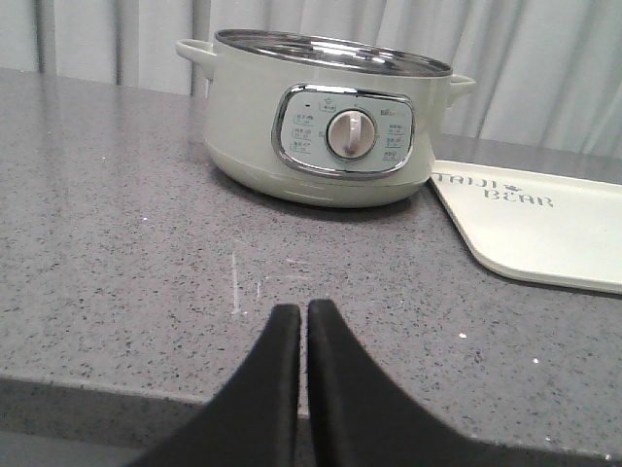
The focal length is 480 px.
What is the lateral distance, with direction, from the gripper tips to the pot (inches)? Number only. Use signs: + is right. 0.8
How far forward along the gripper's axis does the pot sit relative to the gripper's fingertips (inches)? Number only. 11.4
